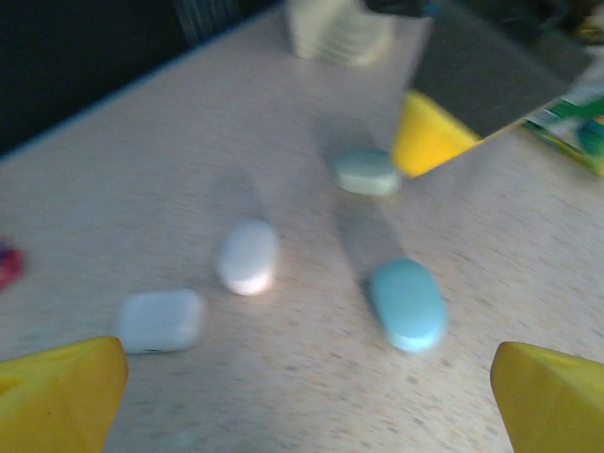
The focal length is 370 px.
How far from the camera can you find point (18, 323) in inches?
11.06

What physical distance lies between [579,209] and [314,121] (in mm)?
268

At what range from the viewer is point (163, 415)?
22.3cm

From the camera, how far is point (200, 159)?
0.397 m

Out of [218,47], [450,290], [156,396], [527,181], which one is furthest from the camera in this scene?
[218,47]

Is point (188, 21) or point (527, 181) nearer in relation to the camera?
point (527, 181)

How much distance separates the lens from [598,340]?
223mm

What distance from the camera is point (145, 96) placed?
0.513m

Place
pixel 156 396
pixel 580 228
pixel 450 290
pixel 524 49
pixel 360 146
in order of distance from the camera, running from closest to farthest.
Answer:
pixel 524 49 → pixel 156 396 → pixel 450 290 → pixel 580 228 → pixel 360 146

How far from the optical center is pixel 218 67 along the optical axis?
21.65 inches

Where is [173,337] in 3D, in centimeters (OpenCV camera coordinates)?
(-8.4, 7.3, 23.9)

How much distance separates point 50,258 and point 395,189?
315 millimetres

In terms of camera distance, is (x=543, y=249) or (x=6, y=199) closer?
(x=543, y=249)

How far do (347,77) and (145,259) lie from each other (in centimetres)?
34.0

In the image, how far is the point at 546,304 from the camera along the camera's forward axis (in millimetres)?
242

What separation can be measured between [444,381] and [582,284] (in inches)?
4.85

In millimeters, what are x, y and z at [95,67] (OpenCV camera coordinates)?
(-298, -229, 526)

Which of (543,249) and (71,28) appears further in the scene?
(71,28)

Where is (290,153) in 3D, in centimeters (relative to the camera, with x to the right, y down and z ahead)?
(-1.2, -7.6, 38.5)

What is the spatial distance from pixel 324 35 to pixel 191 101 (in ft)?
0.652

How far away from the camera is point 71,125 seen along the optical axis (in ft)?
1.581

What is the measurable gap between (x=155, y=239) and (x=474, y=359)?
0.870 feet

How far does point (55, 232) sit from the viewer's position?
13.59 inches
